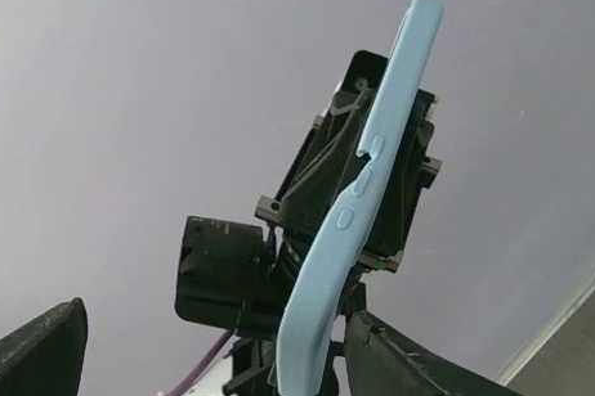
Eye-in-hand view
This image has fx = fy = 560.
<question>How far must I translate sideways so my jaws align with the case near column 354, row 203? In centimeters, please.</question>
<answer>Right 4.5 centimeters</answer>
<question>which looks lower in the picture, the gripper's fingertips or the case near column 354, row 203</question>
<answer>The gripper's fingertips</answer>
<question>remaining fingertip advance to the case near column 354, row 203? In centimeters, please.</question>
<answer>4.5 centimeters</answer>
